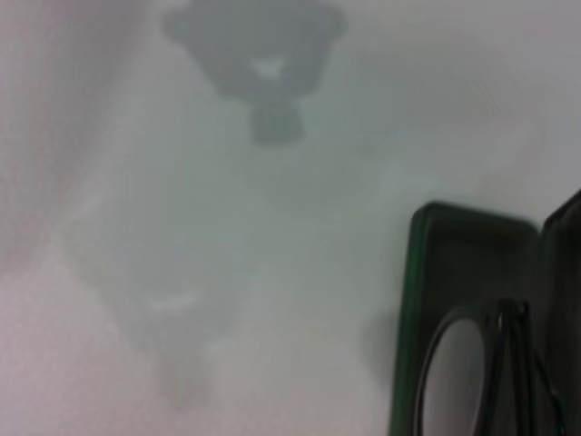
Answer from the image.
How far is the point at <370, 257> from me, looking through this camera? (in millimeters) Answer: 283 millimetres.
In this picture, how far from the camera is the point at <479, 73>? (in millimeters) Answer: 318 millimetres.
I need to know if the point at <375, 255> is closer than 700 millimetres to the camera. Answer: Yes.
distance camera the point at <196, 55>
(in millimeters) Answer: 282 millimetres.
